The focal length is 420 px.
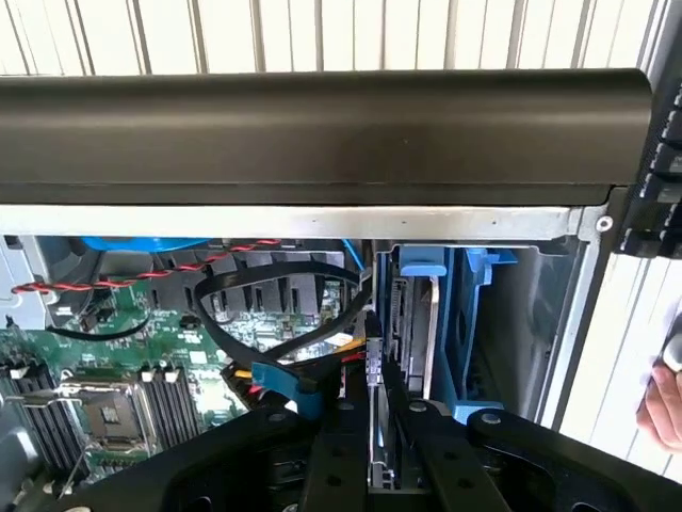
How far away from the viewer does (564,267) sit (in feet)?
0.501

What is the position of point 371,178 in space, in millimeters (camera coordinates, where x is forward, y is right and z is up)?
(126, 9, 25)

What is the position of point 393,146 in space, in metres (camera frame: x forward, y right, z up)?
(0.122, 0.015, 0.033)

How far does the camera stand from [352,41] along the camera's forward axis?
263mm

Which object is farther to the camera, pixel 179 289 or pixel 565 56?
pixel 565 56

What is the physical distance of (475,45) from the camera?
0.260 m

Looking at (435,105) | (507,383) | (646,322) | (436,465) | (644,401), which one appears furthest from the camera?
(644,401)

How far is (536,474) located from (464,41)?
0.251 metres

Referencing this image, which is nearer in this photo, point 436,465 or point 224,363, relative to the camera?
point 436,465

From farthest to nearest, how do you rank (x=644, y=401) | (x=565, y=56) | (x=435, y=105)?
(x=644, y=401), (x=565, y=56), (x=435, y=105)

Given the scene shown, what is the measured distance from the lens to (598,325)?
1.123 ft

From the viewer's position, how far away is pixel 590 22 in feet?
0.820

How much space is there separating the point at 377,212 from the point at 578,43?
0.218 m

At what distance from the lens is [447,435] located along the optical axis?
0.309ft

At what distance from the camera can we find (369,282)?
19.1 centimetres

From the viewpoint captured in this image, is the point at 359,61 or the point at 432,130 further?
the point at 359,61

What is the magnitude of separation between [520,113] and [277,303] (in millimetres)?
160

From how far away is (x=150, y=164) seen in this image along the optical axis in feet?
0.420

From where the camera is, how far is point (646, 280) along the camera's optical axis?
1.052 feet

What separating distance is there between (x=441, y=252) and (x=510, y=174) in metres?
0.038

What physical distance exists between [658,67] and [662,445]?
303 mm

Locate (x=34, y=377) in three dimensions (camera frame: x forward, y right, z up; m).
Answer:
(0.357, -0.263, -0.100)

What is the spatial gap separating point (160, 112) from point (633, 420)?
45.9 centimetres
